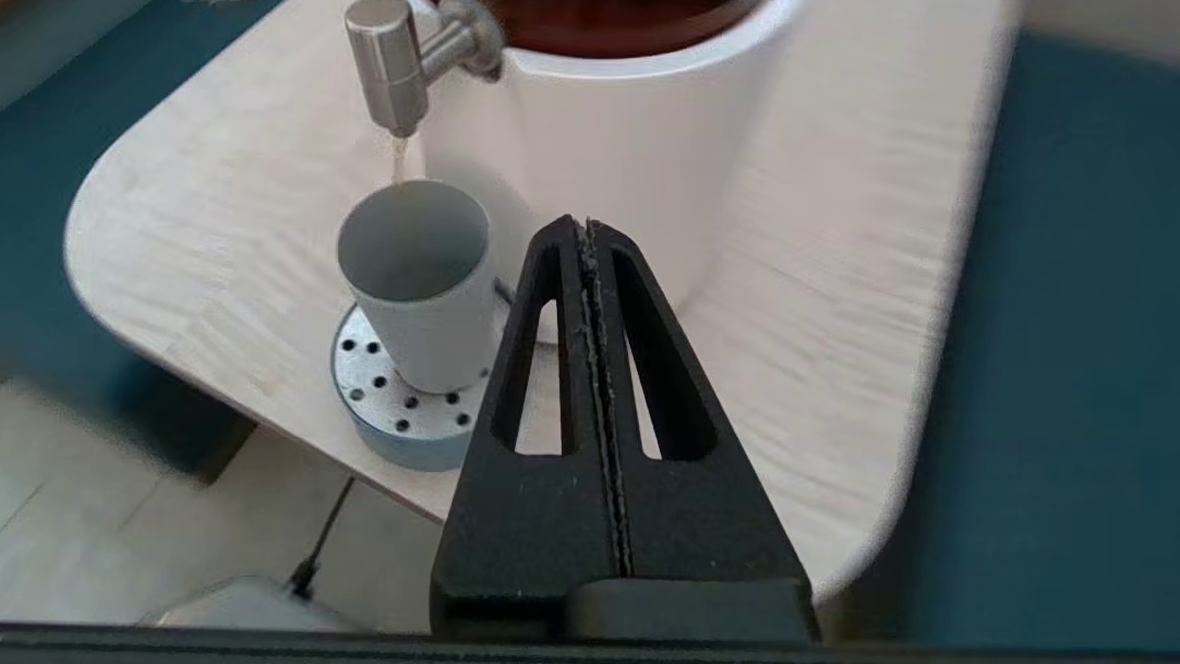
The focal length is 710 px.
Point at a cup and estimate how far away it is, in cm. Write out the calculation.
Position in the image: (412, 234)
Opposite edges: (354, 293), (493, 280)
Span in pixels = sqrt((493 - 354)**2 + (293 - 280)**2) = 140 px
Real span ~ 6.6 cm
Depth = focal length * real span / span in pixels = 710 * 6.6 / 140 = 33.5 cm
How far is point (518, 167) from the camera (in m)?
0.341
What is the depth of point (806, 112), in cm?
59.6
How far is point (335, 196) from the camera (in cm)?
55.3
